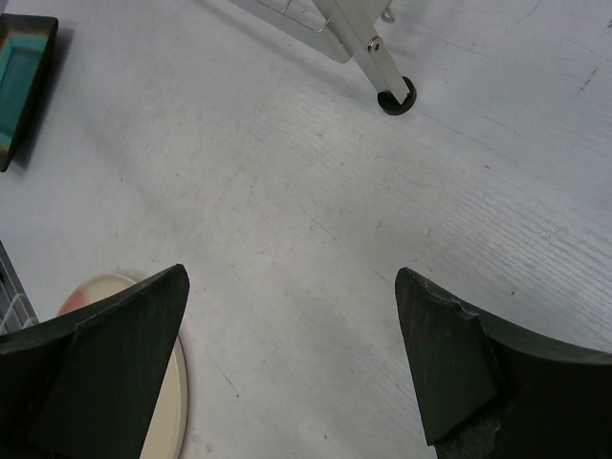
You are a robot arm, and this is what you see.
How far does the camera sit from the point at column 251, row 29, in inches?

12.5 in

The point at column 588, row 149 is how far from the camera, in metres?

0.184 m

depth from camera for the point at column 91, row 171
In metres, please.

0.416 m

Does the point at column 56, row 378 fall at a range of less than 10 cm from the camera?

yes

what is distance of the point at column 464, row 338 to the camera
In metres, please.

0.087 m

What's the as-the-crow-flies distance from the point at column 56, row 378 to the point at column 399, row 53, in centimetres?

25.1 cm

